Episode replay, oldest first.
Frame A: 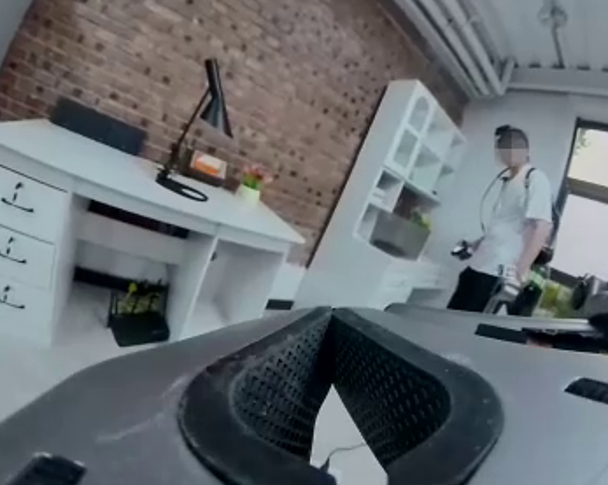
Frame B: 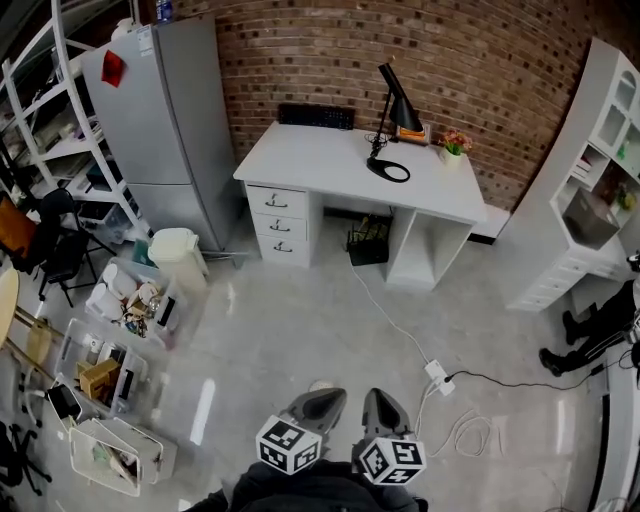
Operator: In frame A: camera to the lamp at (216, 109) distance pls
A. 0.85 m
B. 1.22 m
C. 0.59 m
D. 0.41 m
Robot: A
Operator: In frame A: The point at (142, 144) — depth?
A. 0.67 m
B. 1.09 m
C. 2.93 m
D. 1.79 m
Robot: B
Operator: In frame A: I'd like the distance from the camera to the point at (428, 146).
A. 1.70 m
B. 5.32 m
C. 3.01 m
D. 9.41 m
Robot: A
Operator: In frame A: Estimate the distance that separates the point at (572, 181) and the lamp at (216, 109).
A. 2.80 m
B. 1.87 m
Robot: A
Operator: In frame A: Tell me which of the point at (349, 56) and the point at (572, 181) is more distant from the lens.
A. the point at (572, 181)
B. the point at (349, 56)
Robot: A
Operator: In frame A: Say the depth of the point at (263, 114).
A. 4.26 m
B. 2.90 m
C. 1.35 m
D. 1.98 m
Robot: C
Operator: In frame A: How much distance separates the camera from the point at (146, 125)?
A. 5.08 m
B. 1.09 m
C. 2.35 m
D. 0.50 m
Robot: B
